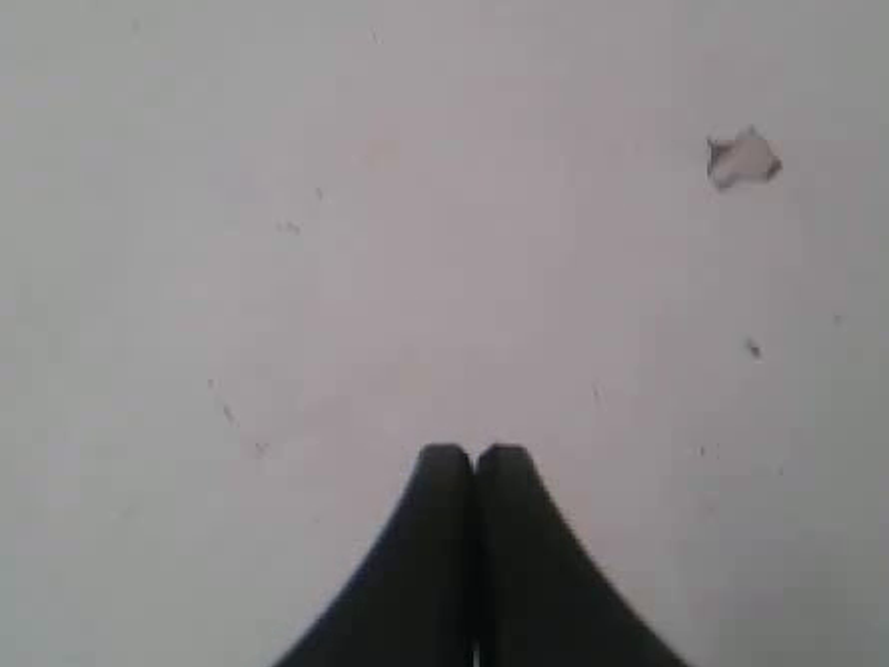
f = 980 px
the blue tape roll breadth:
not in this picture
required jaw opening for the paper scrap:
0.019 m
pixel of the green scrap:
not in this picture
